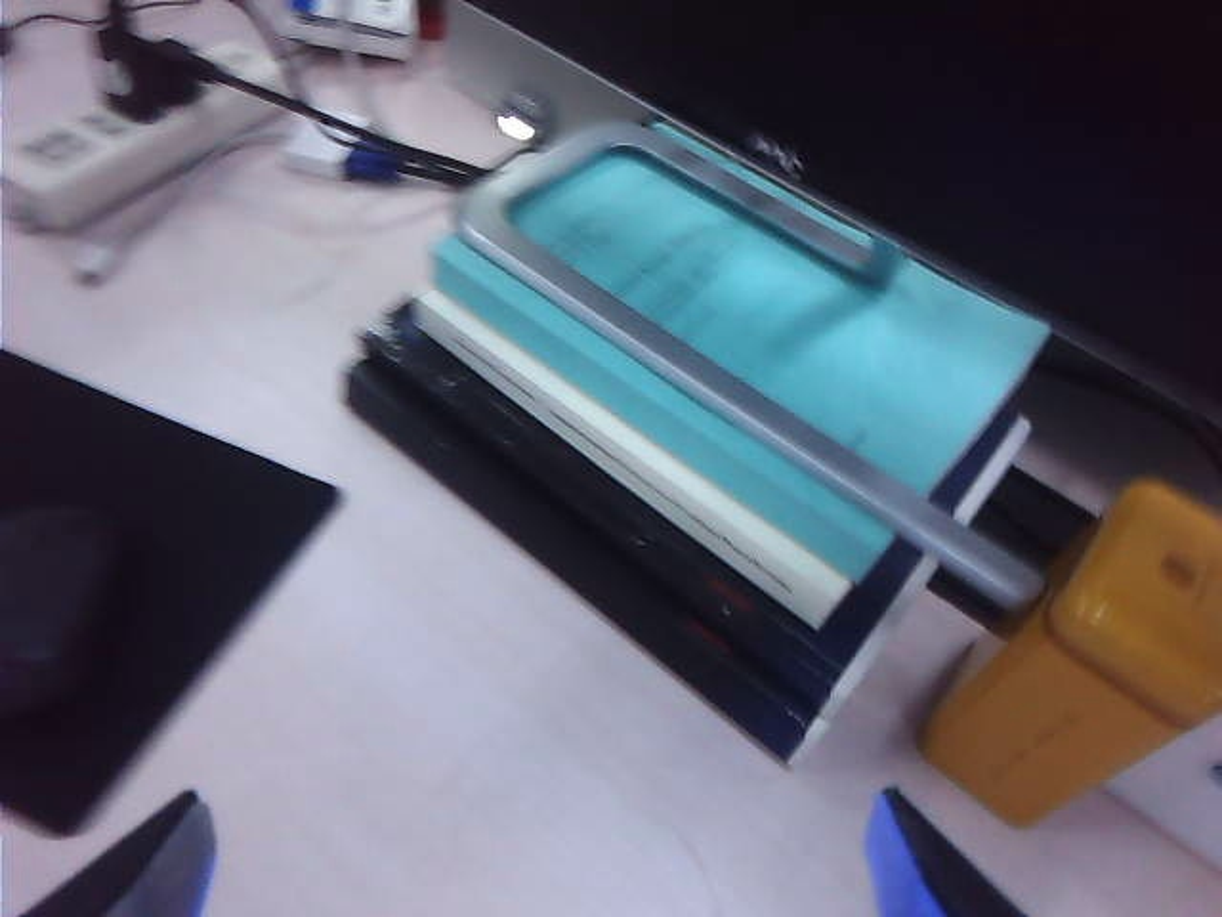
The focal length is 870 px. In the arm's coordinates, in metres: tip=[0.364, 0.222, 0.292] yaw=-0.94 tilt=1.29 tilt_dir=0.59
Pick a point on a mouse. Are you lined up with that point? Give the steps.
Mouse: at (46, 614)
Going straight down, the gripper lands: below the picture
Gap right in the picture ≈ -0.187 m
Gap up in the picture ≈ 0.140 m
Picture right, in the arm's axes = (cos(yaw), sin(yaw)) = (cos(-0.94), sin(-0.94)) = (0.590, -0.808)
Picture up, in the arm's axes = (-sin(yaw), cos(yaw)) = (0.808, 0.590)
Move = gap right × picture right + gap up × picture up = -0.187 × (0.590, -0.808) + 0.140 × (0.808, 0.590) = (0.003, 0.234) m
Target = tip + move = (0.364, 0.222) + (0.003, 0.234) = (0.367, 0.456) m
Length of the move = √(0.003² + 0.234²) = 0.234 m
Lined up (within 0.02 m)? 0.234 ≥ 0.02, so no
